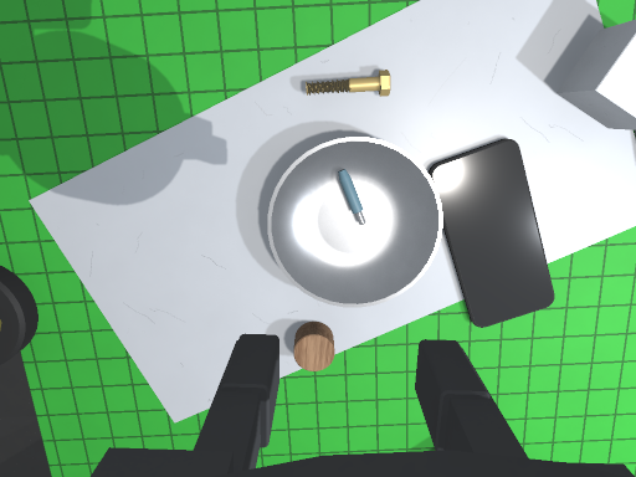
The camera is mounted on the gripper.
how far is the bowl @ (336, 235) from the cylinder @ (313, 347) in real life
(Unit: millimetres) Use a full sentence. A string stretched from the cylinder @ (313, 347) to the bowl @ (336, 235) would measure 91 millimeters.
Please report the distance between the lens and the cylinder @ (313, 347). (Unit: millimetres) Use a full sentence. Looking through the camera, the cylinder @ (313, 347) is about 363 millimeters away.
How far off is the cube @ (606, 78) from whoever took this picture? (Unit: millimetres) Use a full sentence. The cube @ (606, 78) is at a depth of 286 millimeters.
